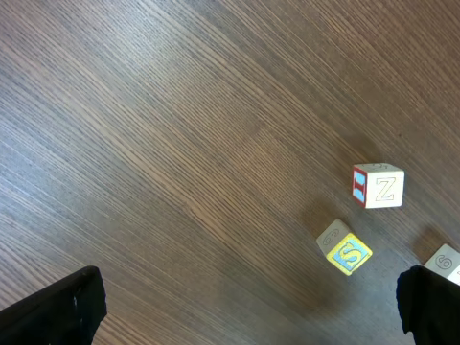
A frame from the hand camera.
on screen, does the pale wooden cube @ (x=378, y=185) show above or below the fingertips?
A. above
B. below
A.
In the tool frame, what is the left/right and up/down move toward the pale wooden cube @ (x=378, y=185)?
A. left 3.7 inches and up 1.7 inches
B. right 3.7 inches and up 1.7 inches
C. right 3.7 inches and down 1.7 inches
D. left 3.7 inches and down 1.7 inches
C.
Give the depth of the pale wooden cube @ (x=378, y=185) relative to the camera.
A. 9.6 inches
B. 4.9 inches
A.
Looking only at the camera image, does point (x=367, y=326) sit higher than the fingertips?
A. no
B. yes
A.
